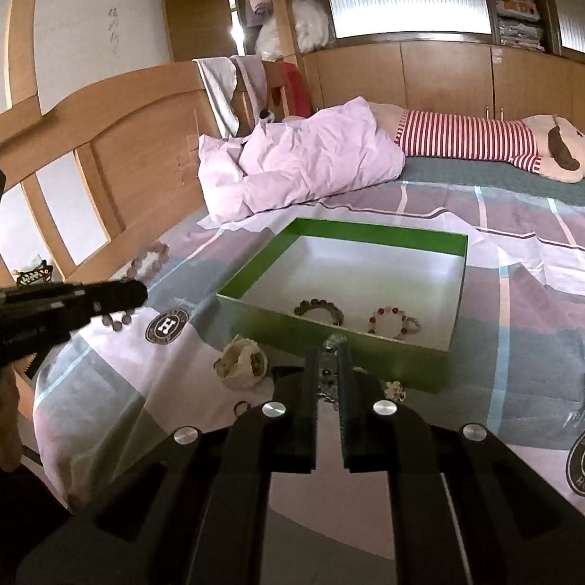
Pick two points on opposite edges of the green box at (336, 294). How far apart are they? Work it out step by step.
Physical span ≈ 29.7 cm
Endpoints: (231, 278), (457, 314)
Span in pixels = √((457 − 231)² + (314 − 278)²) = 229 px
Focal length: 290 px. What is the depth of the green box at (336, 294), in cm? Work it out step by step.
Distance from the camera = focal length × physical span ÷ span in pixels = 290 × 29.7 ÷ 229 = 37.6 cm
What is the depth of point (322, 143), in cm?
70.1
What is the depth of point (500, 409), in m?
0.233
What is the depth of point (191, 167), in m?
0.697
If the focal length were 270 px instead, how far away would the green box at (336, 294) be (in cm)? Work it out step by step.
Distance from the camera = focal length × physical span ÷ span in pixels = 270 × 29.7 ÷ 229 = 35.0 cm
